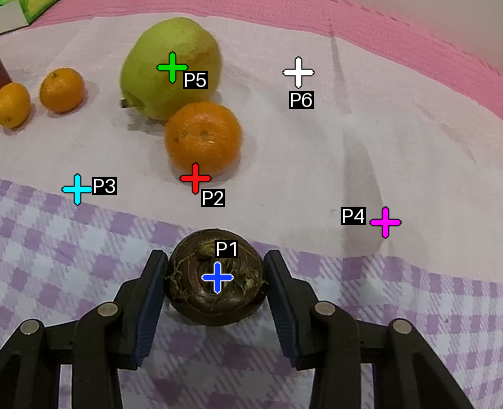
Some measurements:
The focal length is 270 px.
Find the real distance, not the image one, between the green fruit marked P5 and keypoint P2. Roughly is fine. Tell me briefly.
Straight line: 64 millimetres.
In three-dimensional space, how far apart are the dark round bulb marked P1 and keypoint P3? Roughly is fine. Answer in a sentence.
The distance is about 106 millimetres.
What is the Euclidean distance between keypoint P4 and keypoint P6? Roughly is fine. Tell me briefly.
Straight line: 145 millimetres.
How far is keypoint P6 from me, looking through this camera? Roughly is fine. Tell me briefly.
Around 210 millimetres.
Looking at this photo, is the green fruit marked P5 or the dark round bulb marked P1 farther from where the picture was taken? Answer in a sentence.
I'd go with the green fruit.
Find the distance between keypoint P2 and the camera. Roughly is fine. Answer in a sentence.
The depth is 152 millimetres.
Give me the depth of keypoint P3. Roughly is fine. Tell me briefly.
Approximately 138 millimetres.
